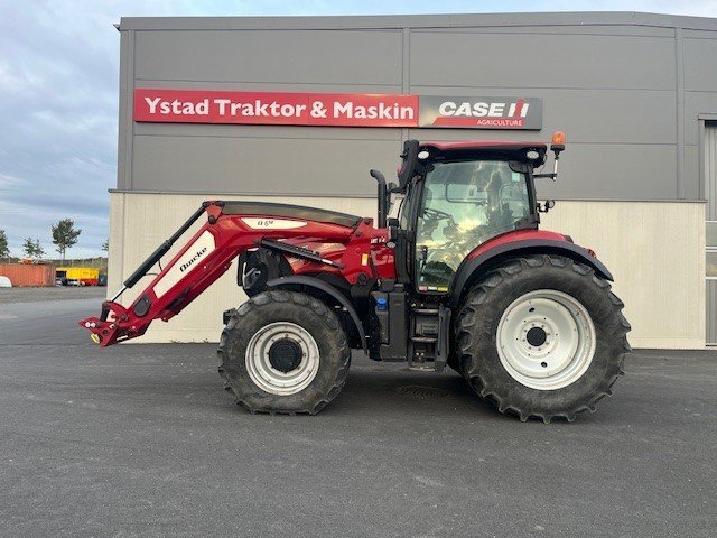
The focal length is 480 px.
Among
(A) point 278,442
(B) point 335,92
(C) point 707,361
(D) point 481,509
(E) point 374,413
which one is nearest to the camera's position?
(D) point 481,509

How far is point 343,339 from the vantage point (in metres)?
4.16

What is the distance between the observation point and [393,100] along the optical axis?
9.20 meters

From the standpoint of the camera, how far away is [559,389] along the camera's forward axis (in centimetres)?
411

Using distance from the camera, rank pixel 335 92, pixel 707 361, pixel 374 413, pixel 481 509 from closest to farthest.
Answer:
pixel 481 509 → pixel 374 413 → pixel 707 361 → pixel 335 92

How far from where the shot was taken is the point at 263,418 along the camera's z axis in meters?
4.11

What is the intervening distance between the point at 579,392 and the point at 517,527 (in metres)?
1.94

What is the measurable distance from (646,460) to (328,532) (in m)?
2.38

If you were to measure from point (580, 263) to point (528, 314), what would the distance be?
2.08ft

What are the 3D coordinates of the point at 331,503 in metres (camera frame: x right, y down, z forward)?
(-0.15, 1.30, 2.68)

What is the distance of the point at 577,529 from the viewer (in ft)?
8.06

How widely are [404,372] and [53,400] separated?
3.97 metres

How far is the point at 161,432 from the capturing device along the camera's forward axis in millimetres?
3795

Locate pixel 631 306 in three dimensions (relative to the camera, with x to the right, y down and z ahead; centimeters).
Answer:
(507, 70, 895)

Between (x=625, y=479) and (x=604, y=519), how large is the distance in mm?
630

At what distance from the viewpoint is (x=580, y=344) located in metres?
4.18

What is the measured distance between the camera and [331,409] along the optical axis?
4449 millimetres

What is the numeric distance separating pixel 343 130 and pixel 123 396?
6.22 metres

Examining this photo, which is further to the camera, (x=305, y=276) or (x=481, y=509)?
(x=305, y=276)

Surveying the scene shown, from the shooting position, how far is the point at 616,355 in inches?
160

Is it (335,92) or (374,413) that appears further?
(335,92)

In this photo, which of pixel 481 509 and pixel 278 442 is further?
pixel 278 442

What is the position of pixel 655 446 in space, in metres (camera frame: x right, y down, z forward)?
(2.26, 1.35, 3.66)
